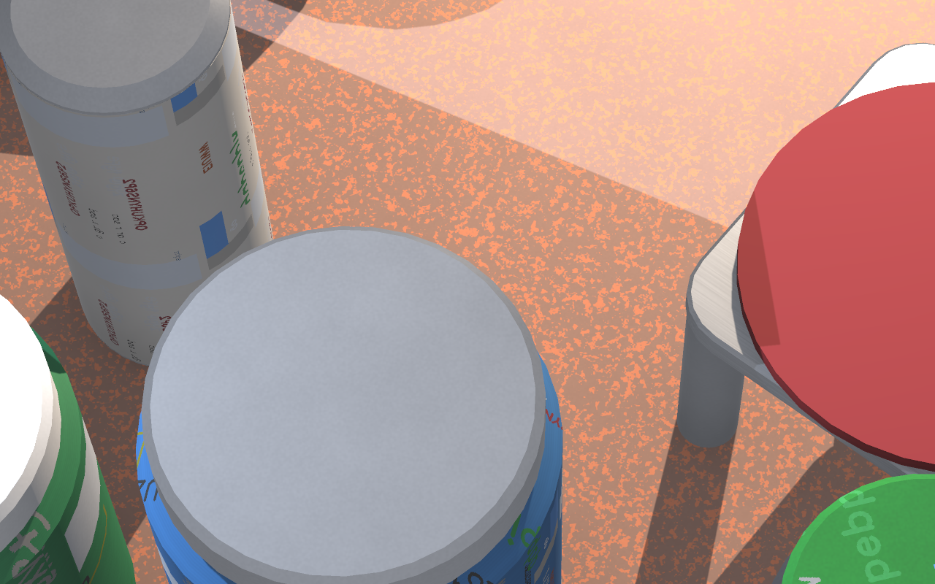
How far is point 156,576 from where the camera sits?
693mm

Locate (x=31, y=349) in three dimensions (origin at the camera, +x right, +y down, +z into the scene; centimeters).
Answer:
(-9.4, 1.2, 59.1)

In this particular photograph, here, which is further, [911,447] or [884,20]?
[884,20]

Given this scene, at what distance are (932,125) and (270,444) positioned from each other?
210 mm

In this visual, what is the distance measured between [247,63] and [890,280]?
210 millimetres

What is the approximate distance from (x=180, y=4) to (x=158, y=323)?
108 mm

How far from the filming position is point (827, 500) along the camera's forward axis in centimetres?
69.8

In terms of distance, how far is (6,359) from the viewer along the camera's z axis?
590 mm

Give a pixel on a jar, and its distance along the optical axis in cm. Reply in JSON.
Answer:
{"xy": [351, 422], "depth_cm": 54.2}

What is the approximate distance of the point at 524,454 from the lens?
53.8 cm

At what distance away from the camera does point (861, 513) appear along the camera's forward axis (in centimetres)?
55.9

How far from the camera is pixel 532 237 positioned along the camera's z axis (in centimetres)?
73.7

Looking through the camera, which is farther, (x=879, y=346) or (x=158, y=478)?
(x=879, y=346)

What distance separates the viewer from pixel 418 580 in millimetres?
531

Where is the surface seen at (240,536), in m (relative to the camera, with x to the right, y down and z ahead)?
(-0.044, 0.047, 0.531)

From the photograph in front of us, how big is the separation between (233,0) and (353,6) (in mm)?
34

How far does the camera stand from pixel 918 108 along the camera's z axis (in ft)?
2.196

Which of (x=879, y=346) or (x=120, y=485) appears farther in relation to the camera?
(x=120, y=485)
